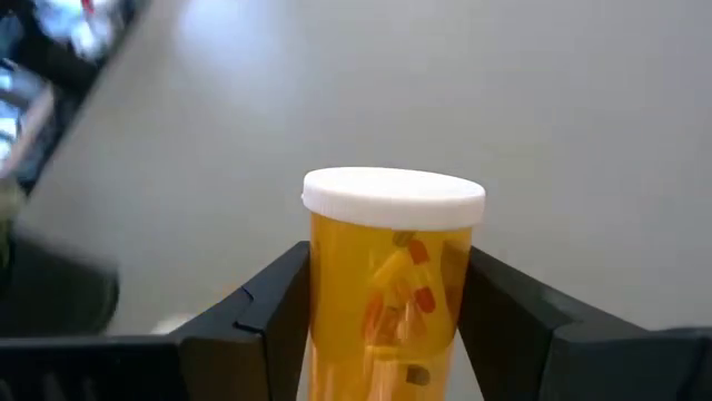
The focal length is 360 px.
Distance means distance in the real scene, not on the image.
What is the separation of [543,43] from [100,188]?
41.0 cm

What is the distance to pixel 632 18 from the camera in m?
0.187

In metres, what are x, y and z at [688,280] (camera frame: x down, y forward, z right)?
(0.032, 0.142, 0.133)

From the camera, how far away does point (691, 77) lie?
0.166 m

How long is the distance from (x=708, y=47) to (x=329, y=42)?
224 millimetres

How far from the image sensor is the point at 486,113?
0.670 feet

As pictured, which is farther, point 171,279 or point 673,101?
point 171,279

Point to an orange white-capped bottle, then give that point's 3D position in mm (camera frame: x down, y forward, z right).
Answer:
[383,283], at (18, 78, 7)

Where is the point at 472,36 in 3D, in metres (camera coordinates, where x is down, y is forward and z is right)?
(-0.103, 0.227, 0.076)

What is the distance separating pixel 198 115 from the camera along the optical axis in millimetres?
333

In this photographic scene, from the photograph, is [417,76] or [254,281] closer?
[254,281]

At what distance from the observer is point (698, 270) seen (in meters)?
0.141

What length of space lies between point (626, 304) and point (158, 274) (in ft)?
0.980

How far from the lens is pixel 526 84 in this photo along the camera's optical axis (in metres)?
0.200

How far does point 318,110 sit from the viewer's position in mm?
265

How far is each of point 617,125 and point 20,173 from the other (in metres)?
0.541

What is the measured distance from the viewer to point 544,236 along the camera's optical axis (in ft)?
0.557

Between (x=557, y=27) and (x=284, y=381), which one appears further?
(x=557, y=27)
